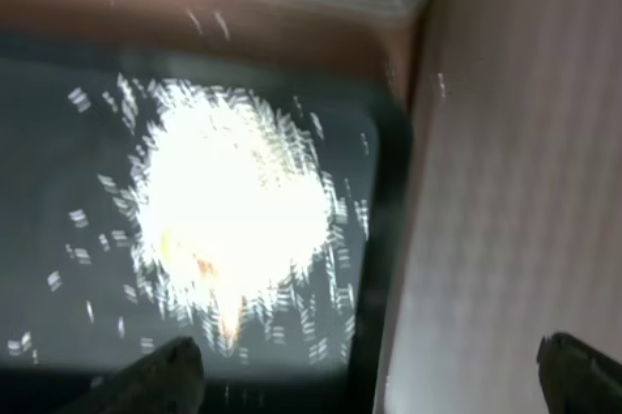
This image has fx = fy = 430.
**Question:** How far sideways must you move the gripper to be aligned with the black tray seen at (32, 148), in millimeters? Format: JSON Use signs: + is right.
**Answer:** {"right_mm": -165}

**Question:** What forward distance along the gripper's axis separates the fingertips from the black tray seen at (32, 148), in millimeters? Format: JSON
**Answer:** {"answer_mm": 127}

